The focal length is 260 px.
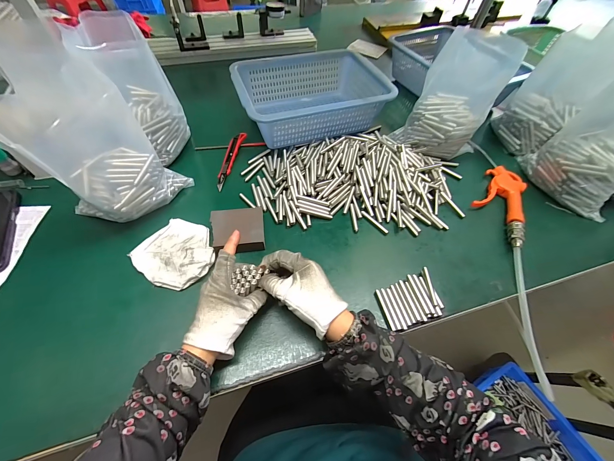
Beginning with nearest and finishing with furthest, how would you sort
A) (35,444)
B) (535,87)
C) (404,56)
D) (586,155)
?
(35,444) → (586,155) → (535,87) → (404,56)

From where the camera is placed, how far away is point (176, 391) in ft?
0.82

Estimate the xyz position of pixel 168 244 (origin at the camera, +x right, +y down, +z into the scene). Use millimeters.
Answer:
(-215, 21, 409)

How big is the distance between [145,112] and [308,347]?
0.48 meters

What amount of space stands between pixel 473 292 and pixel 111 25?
0.69 metres

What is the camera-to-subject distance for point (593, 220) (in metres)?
0.49

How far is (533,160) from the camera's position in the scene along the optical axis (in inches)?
20.70

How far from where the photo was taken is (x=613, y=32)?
51.3 cm

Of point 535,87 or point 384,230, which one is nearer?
point 384,230

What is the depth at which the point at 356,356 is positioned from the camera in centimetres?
27.5

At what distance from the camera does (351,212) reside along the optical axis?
1.507 feet

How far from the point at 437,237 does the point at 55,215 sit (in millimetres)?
643

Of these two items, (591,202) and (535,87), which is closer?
(591,202)

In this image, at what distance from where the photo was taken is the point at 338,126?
0.56 meters

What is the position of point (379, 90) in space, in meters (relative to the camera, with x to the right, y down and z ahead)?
(0.156, -0.299, 0.562)

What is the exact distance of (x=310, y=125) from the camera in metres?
0.54

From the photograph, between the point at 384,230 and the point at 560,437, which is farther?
the point at 560,437

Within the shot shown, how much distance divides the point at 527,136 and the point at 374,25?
2.411 feet

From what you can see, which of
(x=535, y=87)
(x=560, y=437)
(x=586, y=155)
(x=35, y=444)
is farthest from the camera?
(x=560, y=437)

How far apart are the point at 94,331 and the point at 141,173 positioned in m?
0.23

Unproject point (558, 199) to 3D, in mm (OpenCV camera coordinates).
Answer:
(481, -58, 502)

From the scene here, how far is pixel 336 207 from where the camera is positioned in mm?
462

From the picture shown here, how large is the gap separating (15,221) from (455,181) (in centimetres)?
78.7
